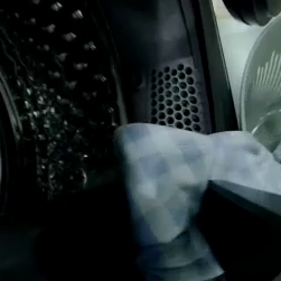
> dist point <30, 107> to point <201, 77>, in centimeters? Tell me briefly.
From point <30, 107> to point <201, 77> it is 36.3cm.
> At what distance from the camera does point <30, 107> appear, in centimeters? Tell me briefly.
By my estimate, point <30, 107> is 33.7cm from the camera.
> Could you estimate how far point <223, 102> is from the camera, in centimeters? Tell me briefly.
Point <223, 102> has a depth from the camera of 12.1cm.
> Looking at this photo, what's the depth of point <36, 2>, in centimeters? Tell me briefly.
In this image, the depth of point <36, 2> is roughly 17.9cm.
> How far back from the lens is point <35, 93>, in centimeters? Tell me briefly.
The z-distance from the camera to point <35, 93> is 31.5cm.
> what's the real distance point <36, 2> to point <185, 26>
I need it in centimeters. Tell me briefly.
The straight-line distance between point <36, 2> and point <185, 26> is 23.6cm.
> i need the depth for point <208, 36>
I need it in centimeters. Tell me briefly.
Point <208, 36> sits 10.2cm from the camera.
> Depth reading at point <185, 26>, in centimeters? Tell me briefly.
By my estimate, point <185, 26> is 9.9cm from the camera.
